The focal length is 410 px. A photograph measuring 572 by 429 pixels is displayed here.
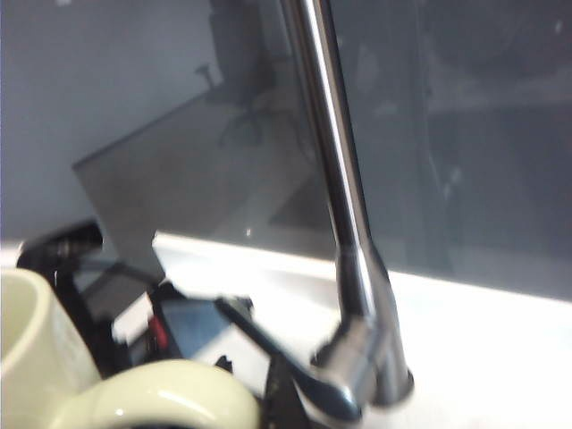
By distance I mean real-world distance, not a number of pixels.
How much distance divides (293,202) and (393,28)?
0.175 meters

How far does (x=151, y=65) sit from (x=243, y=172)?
0.425ft

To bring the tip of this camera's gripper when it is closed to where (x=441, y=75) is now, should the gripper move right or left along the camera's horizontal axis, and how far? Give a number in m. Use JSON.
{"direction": "right", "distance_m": 0.105}

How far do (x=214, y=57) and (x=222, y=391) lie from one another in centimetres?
30.9

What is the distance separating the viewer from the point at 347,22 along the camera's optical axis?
26.9 cm

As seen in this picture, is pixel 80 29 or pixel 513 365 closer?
pixel 513 365

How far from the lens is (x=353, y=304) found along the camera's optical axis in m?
0.288

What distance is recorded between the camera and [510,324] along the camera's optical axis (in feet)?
1.024

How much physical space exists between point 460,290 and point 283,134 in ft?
0.643

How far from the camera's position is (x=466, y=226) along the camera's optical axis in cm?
30.8

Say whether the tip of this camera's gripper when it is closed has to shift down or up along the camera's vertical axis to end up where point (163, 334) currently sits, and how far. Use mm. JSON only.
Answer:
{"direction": "down", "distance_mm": 44}

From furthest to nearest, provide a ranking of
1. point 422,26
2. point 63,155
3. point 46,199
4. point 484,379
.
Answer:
point 46,199 > point 63,155 > point 484,379 > point 422,26

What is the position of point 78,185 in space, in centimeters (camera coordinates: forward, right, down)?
(56.3, -29.3, -3.8)

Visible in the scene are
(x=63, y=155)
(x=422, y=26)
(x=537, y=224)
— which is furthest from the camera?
(x=63, y=155)

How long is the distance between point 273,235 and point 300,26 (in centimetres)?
24.4

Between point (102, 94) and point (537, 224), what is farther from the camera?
point (102, 94)

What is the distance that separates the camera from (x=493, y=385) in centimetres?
31.7

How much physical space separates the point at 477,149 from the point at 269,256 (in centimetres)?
23.9

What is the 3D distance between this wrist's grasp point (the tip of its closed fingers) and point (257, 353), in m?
0.326

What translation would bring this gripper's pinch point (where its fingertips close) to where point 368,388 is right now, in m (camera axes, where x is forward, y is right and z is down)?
(0.165, 0.058, 0.075)

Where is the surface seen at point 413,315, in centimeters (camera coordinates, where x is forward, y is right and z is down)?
(36.3, 10.9, 9.1)

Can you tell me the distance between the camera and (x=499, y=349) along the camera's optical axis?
0.329 m

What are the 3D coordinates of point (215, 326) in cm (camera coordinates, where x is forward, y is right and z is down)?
(26.8, -5.0, 7.5)

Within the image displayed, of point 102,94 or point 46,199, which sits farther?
point 46,199

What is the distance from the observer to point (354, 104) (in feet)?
0.984

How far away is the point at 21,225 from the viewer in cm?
71.4

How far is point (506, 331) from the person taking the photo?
31.7cm
